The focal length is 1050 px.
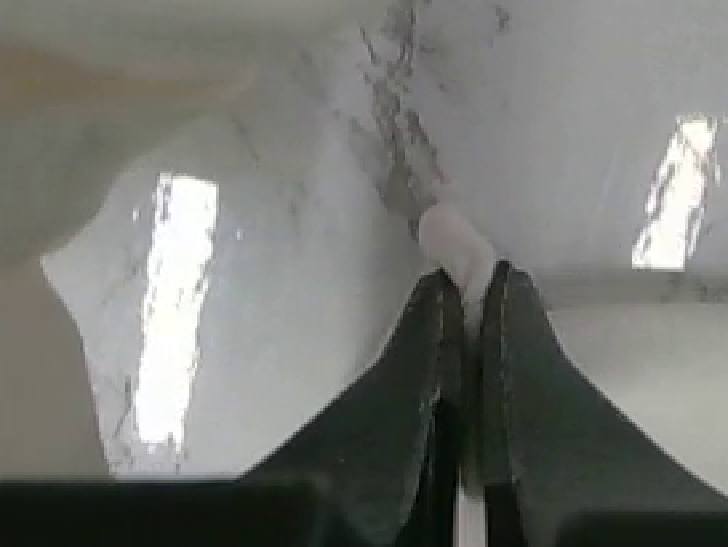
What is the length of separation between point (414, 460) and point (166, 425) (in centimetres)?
9.3

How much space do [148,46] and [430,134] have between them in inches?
1.60

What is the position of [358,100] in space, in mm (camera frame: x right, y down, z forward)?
(-1, -25, 148)

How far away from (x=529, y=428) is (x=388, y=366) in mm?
21

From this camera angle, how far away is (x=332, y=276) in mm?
159

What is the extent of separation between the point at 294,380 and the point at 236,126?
1.61 inches

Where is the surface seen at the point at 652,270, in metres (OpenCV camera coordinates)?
(0.044, 0.000, 0.156)

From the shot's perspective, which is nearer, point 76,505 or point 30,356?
point 76,505

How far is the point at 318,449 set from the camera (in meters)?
0.088

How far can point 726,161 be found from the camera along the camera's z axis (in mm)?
148

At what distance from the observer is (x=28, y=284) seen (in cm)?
15.9

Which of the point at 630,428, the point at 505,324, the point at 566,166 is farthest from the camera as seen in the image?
the point at 566,166

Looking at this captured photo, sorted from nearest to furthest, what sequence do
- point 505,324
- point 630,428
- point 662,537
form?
point 662,537
point 630,428
point 505,324

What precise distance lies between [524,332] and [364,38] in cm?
5.2

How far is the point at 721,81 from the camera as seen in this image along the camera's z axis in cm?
14.4

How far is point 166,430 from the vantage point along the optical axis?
0.171 metres

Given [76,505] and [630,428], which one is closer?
[76,505]

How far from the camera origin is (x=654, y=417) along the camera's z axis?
6.48 inches

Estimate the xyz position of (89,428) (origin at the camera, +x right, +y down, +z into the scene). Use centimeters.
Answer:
(-4.2, 2.3, 17.1)

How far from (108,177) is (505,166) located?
5.7cm

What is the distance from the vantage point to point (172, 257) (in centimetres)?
16.0

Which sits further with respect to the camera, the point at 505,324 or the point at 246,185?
the point at 246,185

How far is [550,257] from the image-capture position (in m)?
0.156
